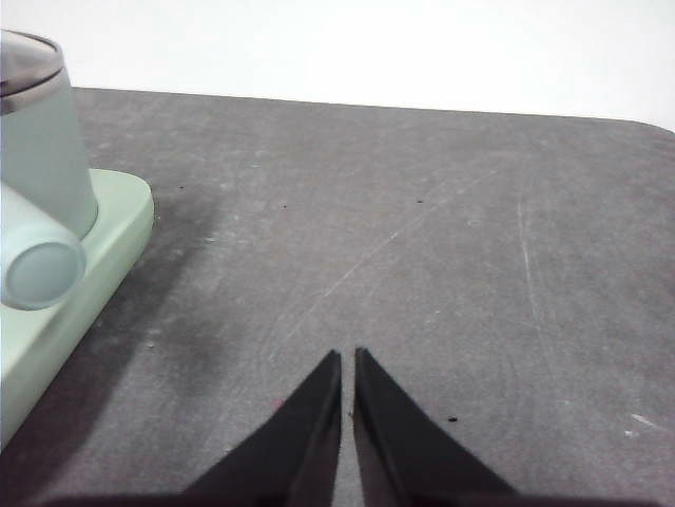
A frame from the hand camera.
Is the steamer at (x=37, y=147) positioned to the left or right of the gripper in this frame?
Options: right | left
left

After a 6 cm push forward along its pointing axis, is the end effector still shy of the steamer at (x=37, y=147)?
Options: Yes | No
Yes

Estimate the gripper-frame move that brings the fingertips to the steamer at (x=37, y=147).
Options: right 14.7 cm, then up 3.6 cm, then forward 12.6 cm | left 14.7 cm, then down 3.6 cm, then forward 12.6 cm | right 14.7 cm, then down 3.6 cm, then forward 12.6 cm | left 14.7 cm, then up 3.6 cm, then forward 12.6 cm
left 14.7 cm, then up 3.6 cm, then forward 12.6 cm

